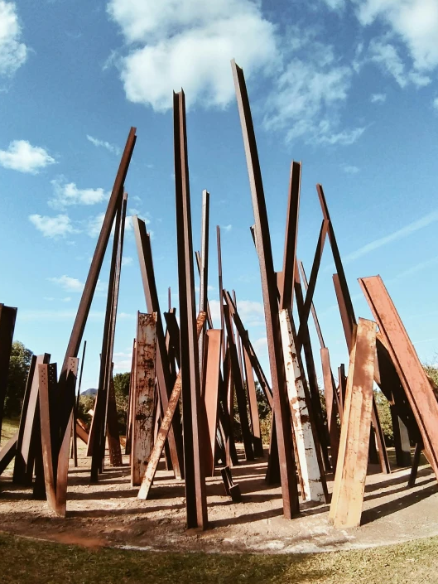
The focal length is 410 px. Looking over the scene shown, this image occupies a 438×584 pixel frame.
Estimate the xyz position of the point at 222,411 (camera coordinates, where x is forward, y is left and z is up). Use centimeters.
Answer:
(696, -6, -201)

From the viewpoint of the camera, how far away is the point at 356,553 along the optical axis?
9.29 feet

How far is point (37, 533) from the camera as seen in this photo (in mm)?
3415

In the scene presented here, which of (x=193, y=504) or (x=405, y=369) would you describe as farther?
(x=405, y=369)

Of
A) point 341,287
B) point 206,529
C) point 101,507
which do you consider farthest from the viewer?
point 341,287

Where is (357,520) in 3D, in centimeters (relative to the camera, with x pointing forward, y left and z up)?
(346, -116, -192)

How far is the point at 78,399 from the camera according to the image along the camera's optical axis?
881cm

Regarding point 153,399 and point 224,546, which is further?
point 153,399

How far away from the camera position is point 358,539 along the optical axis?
10.4 ft

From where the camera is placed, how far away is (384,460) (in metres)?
5.98

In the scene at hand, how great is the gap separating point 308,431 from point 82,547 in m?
2.30

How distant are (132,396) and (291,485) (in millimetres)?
5544

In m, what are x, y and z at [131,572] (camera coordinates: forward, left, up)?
(2.59, 0.55, -1.76)

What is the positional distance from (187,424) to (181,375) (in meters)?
0.43

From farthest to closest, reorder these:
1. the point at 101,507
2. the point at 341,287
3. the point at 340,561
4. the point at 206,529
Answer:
the point at 341,287 > the point at 101,507 > the point at 206,529 > the point at 340,561

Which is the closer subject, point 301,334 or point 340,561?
point 340,561

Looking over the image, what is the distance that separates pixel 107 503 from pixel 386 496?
9.89ft

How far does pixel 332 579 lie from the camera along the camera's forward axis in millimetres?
2436

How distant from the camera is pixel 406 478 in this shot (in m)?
5.37

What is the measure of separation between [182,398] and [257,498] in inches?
68.6

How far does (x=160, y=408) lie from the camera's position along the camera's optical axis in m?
6.20

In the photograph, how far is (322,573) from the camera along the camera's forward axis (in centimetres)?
253

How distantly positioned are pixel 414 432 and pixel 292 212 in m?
2.95
